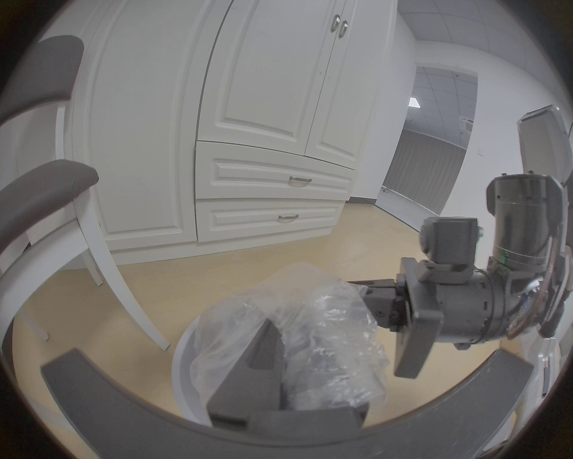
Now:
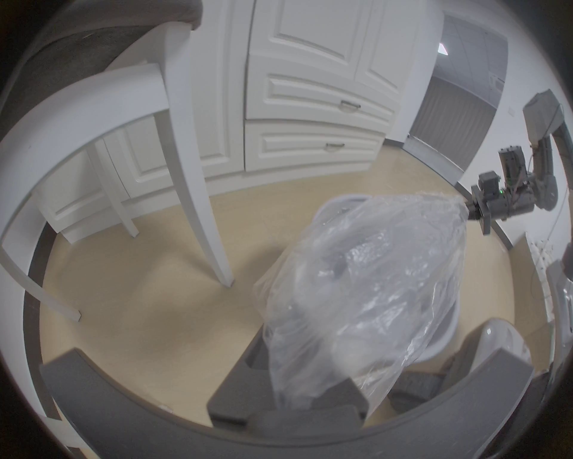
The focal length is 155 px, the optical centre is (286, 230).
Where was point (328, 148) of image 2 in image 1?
[281, 219]
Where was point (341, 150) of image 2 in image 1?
[295, 220]
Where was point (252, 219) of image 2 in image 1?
[197, 288]
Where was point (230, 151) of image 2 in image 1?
[183, 225]
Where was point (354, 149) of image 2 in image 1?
[311, 218]
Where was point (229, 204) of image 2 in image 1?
[181, 271]
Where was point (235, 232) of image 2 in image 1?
[180, 300]
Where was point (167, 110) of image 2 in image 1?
[88, 249]
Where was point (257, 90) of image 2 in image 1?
[205, 174]
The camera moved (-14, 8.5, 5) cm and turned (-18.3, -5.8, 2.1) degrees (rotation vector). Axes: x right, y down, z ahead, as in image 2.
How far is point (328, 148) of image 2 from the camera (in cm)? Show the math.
In image 1: (281, 219)
Lens distortion: too large to triangulate
Estimated depth ≈ 61.0 cm
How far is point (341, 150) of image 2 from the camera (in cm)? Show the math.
In image 1: (295, 220)
Lens distortion: too large to triangulate
Estimated depth ≈ 65.6 cm
